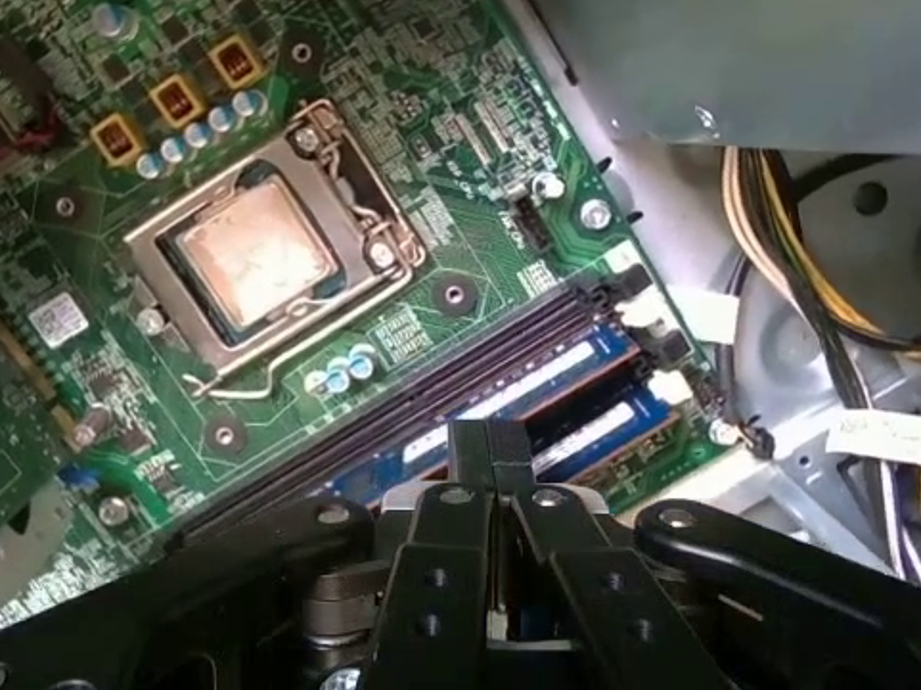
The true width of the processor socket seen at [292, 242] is 2.6 inches.
